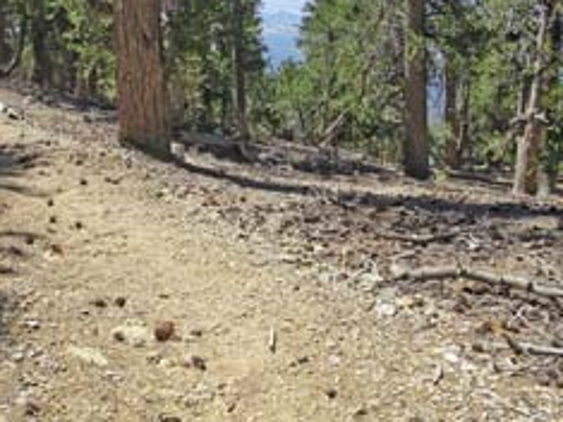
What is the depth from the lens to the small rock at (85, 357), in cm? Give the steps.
Opposite edges: (66, 350), (108, 361)
Real size parallel to the image plane ≈ 25.8 cm
Apparent size = sqrt((108 - 66)^2 + (361 - 350)^2) = 43 px
Focal length ≈ 680 px
Distance = focal length * real size / apparent size = 680 * 25.8 / 43 = 408.0 cm
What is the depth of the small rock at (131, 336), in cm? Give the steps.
Opposite edges: (111, 335), (152, 335)
Real size parallel to the image plane ≈ 26.3 cm
Apparent size = 152 - 111 = 41 px
Distance = focal length * real size / apparent size = 680 * 26.3 / 41 = 436.2 cm
